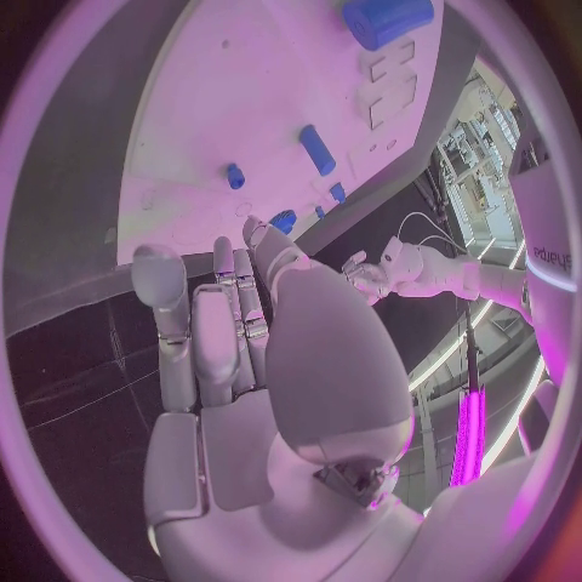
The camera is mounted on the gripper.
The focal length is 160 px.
**depth of the point at (389, 199)**
63.9 cm.

**Distance, the point at (389, 199) to the point at (254, 198)?**
73.8 cm.

**How far is it from the point at (376, 136) over to the point at (281, 161)?**
15.0 cm.

**Is the camera more than 30 cm away from the point at (376, 136)?**
No.

**Determine the distance from the point at (300, 142) to the point at (201, 245).**
17.2 cm.

